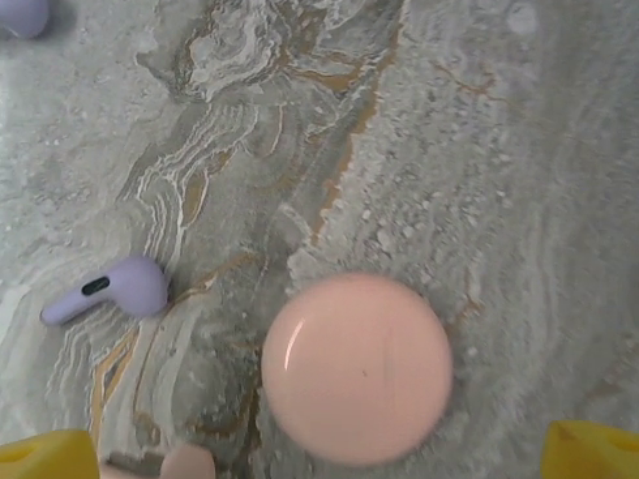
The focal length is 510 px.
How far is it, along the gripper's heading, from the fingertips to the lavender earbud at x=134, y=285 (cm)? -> 4.5 centimetres
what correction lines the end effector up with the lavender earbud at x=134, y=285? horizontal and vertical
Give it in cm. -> left 4.6 centimetres; up 0.9 centimetres
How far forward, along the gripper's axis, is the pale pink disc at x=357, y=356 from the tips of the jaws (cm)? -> 3.4 centimetres
